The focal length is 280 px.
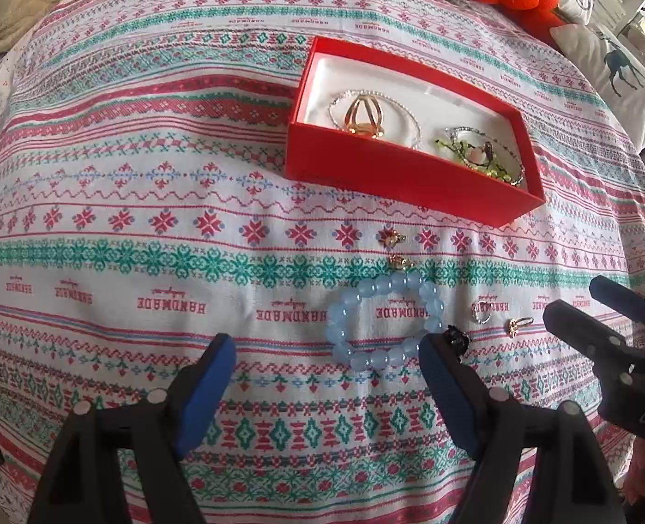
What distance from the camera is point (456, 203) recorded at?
0.601 feet

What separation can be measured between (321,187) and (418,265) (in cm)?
8.4

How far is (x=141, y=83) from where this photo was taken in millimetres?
175

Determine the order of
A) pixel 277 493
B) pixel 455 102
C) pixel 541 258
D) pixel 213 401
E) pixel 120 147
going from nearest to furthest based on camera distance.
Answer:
pixel 213 401 → pixel 277 493 → pixel 120 147 → pixel 455 102 → pixel 541 258

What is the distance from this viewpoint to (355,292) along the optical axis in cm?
16.8

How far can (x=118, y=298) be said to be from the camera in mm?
130

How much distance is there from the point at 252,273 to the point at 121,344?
0.091 m

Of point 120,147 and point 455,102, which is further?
point 455,102

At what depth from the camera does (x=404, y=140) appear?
0.166 meters

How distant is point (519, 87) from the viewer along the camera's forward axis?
28.1 cm

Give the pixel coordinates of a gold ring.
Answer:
[517, 325]

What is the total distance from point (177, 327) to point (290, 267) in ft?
0.243

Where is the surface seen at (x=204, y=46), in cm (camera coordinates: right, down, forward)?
(-10.7, -19.5, 18.6)

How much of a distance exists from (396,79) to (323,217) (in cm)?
12.1

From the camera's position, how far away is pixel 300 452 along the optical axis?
12.4 centimetres

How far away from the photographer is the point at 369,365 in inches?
6.16

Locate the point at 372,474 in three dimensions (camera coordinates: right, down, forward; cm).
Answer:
(2.9, 12.3, 12.9)

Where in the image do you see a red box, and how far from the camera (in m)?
(397,177), 0.166 m

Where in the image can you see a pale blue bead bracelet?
[361,306]

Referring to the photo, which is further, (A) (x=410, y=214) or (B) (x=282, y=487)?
(A) (x=410, y=214)

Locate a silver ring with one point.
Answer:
(481,311)
